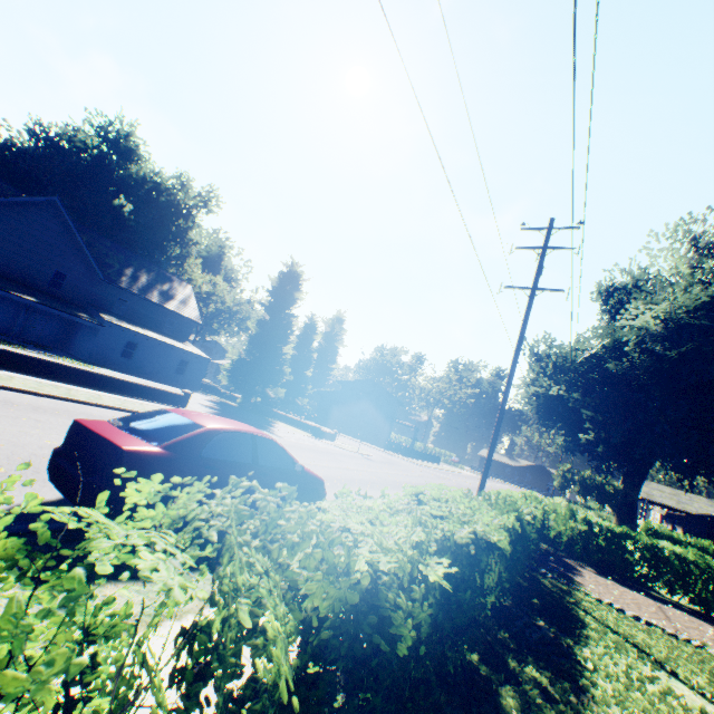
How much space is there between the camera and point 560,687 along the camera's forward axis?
4.48 metres

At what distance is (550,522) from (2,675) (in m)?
17.7

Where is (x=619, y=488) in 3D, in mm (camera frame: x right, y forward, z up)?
(41626, 56562, -20769)

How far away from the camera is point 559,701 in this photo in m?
4.24

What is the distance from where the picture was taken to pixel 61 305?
27312mm

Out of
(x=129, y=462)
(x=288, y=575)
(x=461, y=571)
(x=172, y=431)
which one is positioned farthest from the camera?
(x=172, y=431)

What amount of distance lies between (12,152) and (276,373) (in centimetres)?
3638

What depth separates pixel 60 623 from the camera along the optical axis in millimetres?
1497

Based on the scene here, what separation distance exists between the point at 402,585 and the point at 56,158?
54.4 metres

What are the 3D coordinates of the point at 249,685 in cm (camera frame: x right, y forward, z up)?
(-42, 138, -127)

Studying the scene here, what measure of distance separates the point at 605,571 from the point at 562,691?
489 inches

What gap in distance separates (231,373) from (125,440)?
31.3 metres

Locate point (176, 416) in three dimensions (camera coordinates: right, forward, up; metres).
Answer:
(-2.80, 5.55, -0.93)

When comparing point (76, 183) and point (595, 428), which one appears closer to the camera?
point (595, 428)

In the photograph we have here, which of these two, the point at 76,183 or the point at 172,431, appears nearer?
the point at 172,431

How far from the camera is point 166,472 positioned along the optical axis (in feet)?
15.2

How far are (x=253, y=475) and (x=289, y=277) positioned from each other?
3208 centimetres

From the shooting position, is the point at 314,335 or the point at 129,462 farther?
the point at 314,335

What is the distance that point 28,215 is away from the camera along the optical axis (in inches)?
1067

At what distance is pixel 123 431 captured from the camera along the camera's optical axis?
195 inches

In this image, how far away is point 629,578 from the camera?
1305 cm

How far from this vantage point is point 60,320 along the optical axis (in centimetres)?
2986

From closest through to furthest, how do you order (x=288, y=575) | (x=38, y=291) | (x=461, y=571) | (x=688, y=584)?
(x=288, y=575)
(x=461, y=571)
(x=688, y=584)
(x=38, y=291)
